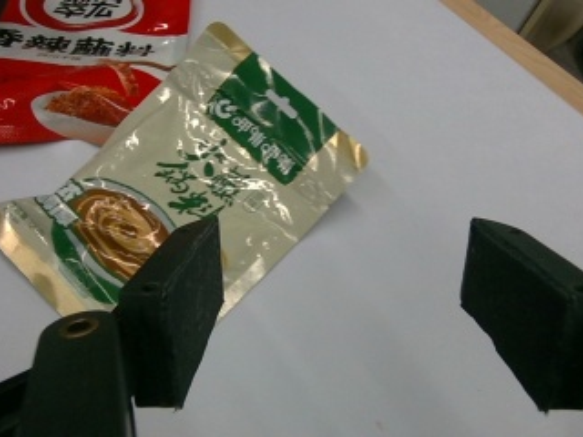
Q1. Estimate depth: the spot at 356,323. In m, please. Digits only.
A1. 0.214

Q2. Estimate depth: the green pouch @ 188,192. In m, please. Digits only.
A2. 0.224

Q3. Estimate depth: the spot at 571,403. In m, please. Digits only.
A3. 0.069

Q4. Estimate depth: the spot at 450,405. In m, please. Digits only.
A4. 0.199

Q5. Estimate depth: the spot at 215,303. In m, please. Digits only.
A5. 0.097

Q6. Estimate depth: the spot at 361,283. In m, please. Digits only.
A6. 0.227

